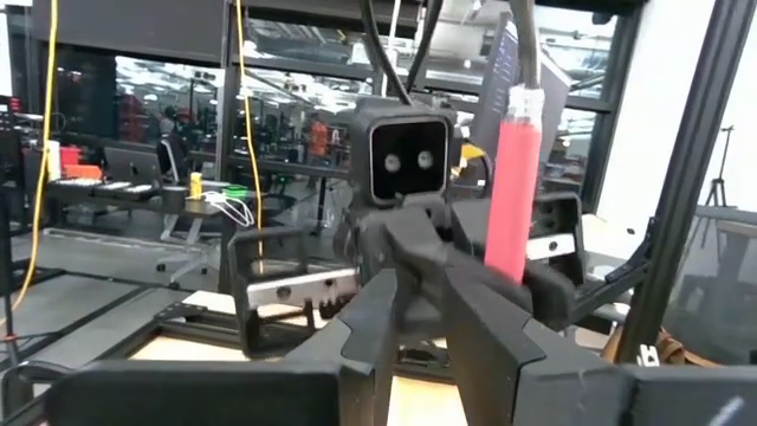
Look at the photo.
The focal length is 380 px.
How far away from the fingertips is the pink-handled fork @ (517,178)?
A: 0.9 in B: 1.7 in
B: 1.7 in
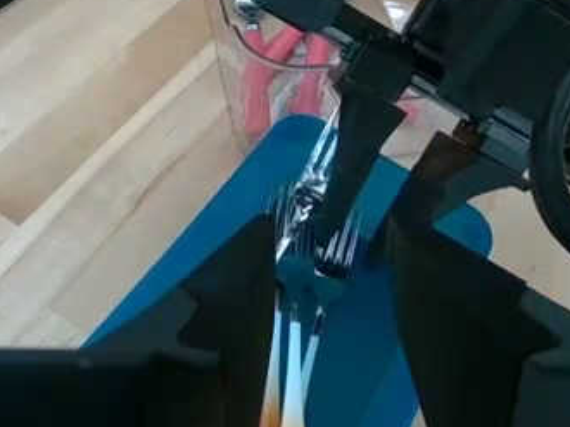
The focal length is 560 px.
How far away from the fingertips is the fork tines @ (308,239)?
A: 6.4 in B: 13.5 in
A: 6.4 in
